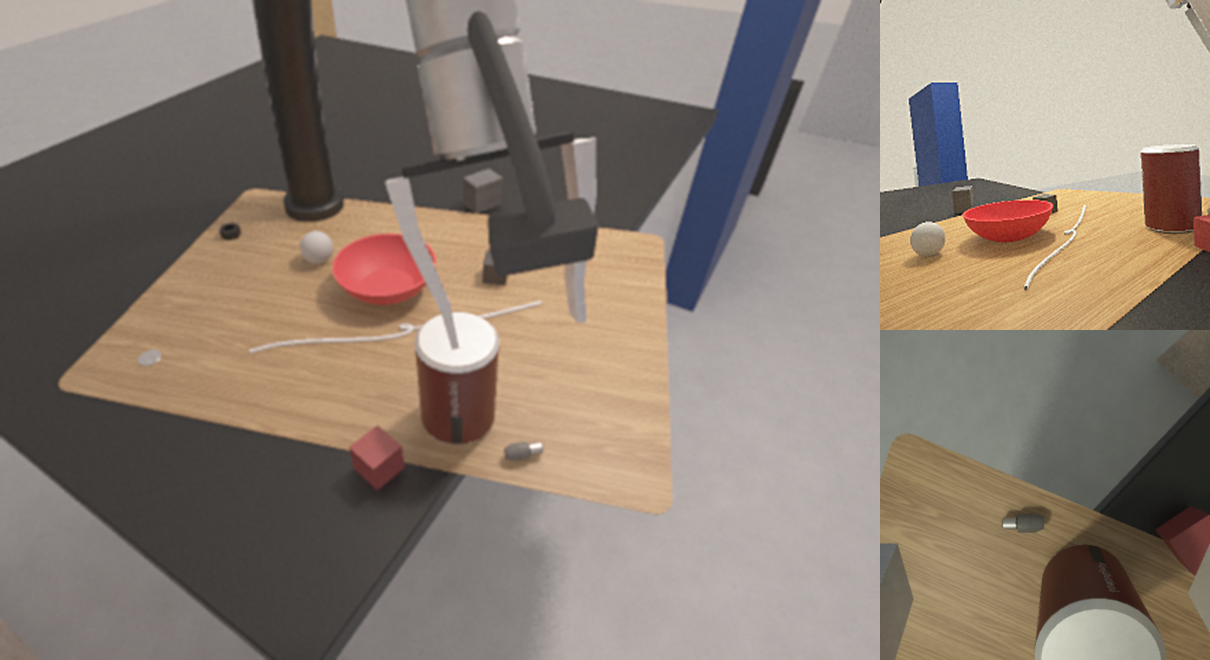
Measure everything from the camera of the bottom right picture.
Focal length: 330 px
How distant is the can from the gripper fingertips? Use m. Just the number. 0.113
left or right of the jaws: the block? right
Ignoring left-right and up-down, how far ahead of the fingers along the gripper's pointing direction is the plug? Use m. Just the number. 0.152
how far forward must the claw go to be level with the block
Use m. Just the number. 0.120
